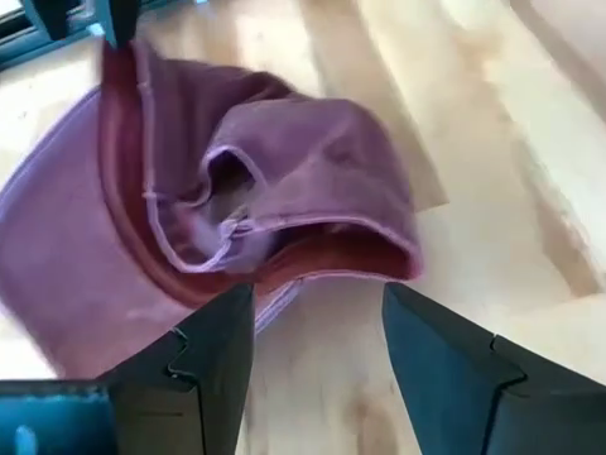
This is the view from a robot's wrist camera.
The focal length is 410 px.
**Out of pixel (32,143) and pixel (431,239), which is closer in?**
Pixel (431,239).

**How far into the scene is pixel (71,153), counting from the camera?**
207 millimetres.

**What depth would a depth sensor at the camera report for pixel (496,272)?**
197 millimetres.

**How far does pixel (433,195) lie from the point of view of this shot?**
225 millimetres.

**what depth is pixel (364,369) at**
190 millimetres.

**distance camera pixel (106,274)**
218 millimetres.

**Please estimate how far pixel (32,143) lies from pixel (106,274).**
208 millimetres.

